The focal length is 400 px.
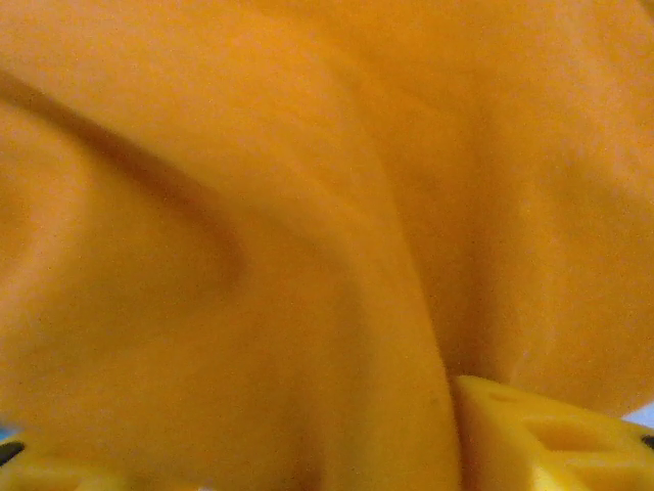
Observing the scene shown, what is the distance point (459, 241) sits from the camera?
0.353ft
